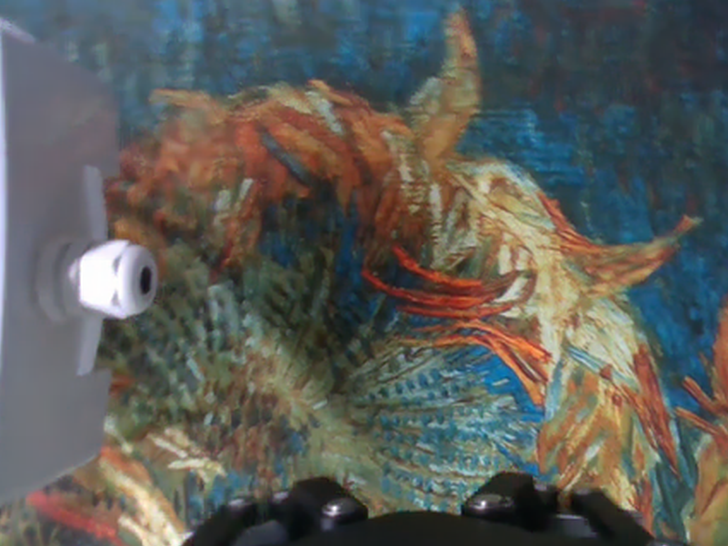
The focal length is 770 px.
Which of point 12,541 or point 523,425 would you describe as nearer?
point 523,425

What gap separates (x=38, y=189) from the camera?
28.0 centimetres

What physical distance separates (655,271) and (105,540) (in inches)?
13.24

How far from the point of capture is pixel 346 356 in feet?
1.40

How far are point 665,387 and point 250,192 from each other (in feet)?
0.82

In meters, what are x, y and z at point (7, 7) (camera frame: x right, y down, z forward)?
(-0.200, -0.150, 0.457)

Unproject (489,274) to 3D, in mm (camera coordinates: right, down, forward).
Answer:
(68, 1, 418)

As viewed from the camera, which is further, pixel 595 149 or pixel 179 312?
pixel 179 312

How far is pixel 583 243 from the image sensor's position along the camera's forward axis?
41.1cm

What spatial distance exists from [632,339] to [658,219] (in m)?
0.07

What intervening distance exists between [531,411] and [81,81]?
0.27 m

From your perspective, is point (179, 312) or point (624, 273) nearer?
point (624, 273)

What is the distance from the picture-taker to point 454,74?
42.2 cm

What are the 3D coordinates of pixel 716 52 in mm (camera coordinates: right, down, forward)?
(189, -119, 403)

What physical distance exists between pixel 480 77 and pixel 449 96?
0.02 meters

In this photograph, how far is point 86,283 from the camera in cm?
27.6

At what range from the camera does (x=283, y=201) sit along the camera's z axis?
435 millimetres

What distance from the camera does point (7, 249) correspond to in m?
0.26

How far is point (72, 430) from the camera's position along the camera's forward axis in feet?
1.04

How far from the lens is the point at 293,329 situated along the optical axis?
0.43 metres

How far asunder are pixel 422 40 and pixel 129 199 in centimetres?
18.5
